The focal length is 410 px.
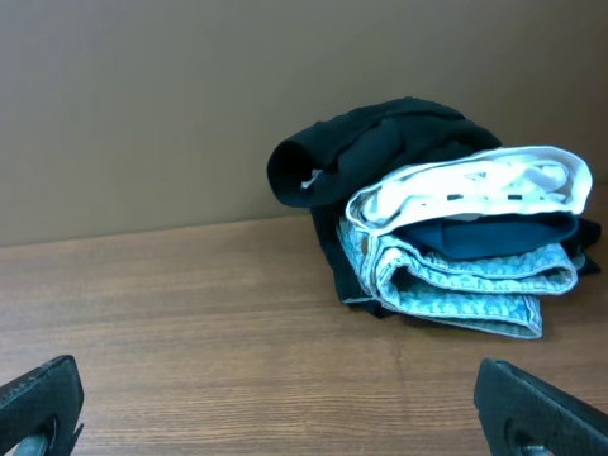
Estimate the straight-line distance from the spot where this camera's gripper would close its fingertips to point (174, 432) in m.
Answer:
0.26

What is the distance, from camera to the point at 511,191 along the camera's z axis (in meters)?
0.36

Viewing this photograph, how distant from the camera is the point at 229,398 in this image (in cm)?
32.6

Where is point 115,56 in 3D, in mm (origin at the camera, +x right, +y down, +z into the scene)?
(-244, -223, 519)

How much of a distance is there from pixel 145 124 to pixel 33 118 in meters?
0.16

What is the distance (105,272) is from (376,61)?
45.0cm

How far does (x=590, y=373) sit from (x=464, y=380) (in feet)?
0.30

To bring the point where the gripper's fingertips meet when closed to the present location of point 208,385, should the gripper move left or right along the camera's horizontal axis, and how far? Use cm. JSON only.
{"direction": "left", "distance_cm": 7.6}

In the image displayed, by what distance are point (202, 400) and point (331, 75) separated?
1.356 ft

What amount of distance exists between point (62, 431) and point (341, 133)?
0.41 metres

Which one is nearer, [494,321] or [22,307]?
[494,321]

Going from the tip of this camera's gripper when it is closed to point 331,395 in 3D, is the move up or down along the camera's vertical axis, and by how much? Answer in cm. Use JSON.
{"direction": "down", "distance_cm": 9.5}

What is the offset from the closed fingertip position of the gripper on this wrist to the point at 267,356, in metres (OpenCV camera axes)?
(-0.028, 0.080, 0.270)

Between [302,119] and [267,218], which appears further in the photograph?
[267,218]

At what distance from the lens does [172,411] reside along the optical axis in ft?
1.06

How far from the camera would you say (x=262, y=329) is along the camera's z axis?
1.303 feet

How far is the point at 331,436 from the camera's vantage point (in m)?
0.29

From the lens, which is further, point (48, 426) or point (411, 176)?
point (411, 176)

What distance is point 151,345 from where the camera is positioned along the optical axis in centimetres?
39.6

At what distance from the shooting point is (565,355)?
0.33 meters

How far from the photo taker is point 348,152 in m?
0.41

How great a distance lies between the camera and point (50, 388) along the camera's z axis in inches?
3.14

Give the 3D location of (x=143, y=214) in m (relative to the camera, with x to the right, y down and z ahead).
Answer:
(-0.249, -0.021, 0.628)

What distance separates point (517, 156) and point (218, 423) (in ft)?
1.12

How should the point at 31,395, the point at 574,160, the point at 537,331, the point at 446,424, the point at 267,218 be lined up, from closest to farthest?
the point at 31,395
the point at 446,424
the point at 537,331
the point at 574,160
the point at 267,218

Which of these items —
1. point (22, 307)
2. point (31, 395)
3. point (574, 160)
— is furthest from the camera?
point (22, 307)

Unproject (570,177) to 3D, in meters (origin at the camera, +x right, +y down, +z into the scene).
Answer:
(0.241, -0.045, 0.379)
